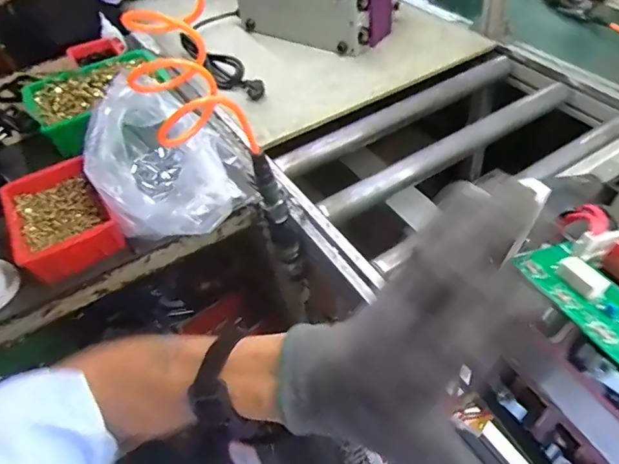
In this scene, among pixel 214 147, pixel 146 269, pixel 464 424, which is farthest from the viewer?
pixel 214 147

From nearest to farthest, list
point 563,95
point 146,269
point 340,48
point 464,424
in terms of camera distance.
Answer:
point 464,424 < point 146,269 < point 563,95 < point 340,48

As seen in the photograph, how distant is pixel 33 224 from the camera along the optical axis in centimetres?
74.7

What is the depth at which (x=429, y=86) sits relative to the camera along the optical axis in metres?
1.014

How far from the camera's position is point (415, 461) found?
0.246 metres

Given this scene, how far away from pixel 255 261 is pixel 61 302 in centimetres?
47.5

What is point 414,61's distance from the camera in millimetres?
1074

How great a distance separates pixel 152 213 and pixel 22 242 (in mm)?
189

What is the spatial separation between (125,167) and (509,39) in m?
0.861

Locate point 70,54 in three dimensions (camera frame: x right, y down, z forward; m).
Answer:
(-0.532, -0.398, 1.111)

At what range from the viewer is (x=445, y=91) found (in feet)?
3.298

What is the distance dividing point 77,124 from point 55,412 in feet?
2.166

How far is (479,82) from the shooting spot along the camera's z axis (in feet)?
3.385

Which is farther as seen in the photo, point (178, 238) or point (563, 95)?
point (563, 95)

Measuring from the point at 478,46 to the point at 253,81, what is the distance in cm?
52.4

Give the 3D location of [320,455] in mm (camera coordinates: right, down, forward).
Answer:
(30, 578, 1238)

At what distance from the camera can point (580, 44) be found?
114.3 cm

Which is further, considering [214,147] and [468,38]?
[468,38]

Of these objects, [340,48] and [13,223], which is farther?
[340,48]

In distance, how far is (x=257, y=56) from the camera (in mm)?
1117

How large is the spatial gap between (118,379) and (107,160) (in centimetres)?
43.3

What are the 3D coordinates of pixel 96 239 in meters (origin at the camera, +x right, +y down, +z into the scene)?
(-0.296, 0.010, 0.688)

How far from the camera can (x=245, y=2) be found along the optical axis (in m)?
1.197
